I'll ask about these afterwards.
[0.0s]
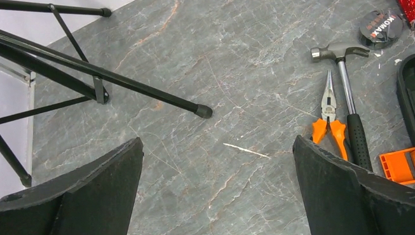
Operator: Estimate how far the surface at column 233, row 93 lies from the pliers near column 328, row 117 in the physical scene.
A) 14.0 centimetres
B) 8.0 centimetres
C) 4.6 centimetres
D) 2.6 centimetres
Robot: A
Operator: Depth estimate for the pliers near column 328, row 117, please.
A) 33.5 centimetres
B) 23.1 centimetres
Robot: A
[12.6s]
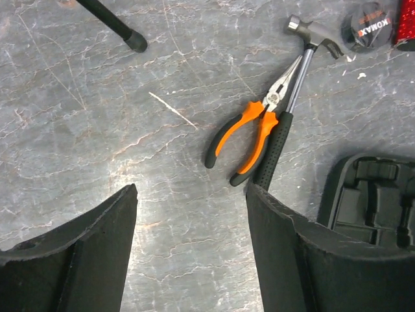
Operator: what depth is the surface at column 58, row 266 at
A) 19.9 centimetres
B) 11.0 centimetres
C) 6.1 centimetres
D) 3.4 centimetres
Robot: C
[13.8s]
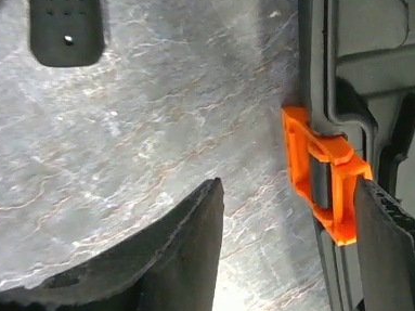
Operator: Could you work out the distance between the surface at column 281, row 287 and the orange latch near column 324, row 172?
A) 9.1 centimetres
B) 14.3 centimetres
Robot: A
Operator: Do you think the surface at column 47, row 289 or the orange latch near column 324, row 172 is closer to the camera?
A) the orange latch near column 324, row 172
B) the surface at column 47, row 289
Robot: B
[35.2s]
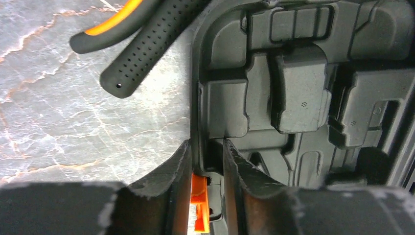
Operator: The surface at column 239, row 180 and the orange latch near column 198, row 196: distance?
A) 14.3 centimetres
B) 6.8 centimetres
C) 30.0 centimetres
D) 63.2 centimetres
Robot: B
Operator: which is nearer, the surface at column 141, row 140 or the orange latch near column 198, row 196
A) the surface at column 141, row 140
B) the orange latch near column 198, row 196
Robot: B
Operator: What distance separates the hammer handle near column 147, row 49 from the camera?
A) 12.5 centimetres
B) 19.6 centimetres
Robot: A
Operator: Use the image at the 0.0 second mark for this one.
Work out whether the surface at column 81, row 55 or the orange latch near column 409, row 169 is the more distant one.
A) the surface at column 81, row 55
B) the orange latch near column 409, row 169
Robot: A
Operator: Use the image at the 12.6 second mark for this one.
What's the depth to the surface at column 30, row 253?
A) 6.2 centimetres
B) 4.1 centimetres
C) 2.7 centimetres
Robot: A
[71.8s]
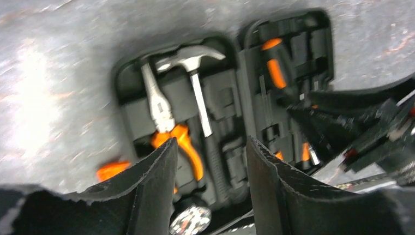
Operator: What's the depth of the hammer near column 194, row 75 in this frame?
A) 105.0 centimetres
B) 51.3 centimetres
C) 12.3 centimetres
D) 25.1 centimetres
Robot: D
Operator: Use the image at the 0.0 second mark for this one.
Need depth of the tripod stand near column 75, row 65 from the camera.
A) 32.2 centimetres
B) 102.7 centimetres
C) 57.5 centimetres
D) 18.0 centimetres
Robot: A
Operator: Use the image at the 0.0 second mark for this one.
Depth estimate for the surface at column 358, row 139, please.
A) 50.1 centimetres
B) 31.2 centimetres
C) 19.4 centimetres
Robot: B
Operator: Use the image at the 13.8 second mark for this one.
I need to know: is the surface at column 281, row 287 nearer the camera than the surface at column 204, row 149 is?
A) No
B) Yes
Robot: A
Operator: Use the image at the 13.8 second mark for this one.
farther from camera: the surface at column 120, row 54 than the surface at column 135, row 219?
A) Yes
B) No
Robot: B
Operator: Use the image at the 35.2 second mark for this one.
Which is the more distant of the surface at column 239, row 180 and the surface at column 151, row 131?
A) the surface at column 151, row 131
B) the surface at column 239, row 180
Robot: A
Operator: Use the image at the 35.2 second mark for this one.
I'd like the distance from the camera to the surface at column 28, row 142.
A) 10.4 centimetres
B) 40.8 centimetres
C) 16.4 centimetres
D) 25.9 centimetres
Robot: C
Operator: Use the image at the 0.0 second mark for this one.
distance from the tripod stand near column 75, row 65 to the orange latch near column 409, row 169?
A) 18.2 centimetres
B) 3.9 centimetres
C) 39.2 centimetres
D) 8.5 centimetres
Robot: C
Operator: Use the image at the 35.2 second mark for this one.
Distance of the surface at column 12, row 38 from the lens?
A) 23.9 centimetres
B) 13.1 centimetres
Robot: B
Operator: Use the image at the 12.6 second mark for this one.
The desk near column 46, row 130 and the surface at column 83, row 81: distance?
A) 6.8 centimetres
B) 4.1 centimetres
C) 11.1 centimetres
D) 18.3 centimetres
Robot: A
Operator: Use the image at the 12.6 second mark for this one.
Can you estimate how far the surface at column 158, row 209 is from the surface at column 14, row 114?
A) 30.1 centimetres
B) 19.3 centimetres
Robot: B
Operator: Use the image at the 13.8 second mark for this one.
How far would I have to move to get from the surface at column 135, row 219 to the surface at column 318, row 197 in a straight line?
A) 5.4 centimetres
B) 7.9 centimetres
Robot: B
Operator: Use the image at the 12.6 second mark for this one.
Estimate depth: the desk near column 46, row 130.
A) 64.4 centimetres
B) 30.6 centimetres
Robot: B
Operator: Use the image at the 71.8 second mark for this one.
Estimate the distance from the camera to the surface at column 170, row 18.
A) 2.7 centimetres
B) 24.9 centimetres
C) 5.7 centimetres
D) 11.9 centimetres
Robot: B
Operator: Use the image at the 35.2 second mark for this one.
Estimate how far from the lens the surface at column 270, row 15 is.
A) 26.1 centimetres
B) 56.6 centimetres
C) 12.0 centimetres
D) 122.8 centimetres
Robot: C
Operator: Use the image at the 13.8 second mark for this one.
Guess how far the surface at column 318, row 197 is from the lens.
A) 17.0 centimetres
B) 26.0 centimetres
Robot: A
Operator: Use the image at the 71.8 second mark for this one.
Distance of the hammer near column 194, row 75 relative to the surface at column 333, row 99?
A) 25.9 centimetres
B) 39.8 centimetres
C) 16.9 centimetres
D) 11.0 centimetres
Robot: C
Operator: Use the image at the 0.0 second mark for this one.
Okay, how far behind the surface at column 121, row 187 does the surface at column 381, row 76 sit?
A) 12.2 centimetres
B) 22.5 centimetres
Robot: B
